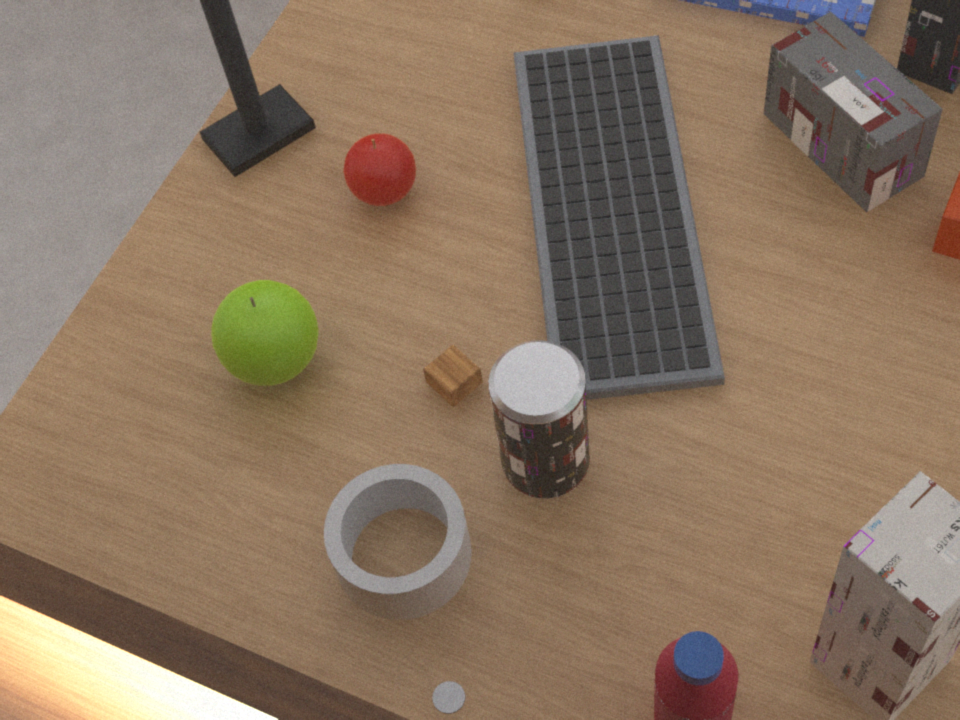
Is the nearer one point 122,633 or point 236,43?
point 122,633

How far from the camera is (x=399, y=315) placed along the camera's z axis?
3.829 ft

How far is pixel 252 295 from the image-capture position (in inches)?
43.23

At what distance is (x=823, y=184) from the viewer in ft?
3.93

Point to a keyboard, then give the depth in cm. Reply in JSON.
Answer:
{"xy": [615, 218], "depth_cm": 117.7}

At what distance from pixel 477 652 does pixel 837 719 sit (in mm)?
247

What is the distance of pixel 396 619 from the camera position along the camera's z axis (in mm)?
1029

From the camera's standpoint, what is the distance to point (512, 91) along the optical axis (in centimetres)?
128.2

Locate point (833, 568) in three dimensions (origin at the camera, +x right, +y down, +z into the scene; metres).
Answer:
(0.249, 0.147, 1.020)

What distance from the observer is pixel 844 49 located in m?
1.16

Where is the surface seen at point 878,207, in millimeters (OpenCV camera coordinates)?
(325, -124, 1180)

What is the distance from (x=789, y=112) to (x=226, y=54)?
466 millimetres

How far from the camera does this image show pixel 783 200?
119.3 cm

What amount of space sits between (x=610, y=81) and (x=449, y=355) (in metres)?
0.31

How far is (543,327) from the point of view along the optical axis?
1148 mm

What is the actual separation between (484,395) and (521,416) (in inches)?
6.05

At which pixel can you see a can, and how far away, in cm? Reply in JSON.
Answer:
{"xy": [541, 418], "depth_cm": 96.7}

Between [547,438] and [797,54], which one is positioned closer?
[547,438]
